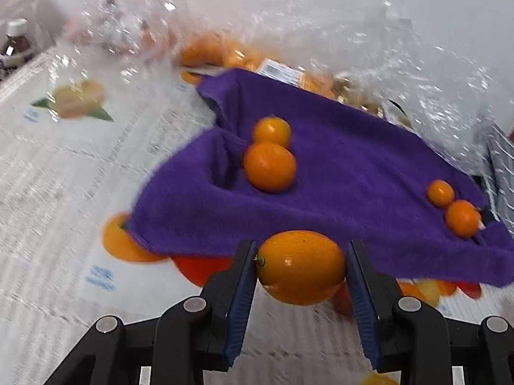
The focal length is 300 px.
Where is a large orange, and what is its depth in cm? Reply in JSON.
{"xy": [301, 270], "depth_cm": 10.8}
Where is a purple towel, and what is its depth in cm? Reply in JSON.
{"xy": [363, 177], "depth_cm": 31.2}
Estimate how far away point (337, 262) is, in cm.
11.3
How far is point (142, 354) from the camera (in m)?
0.063
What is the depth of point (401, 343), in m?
0.069
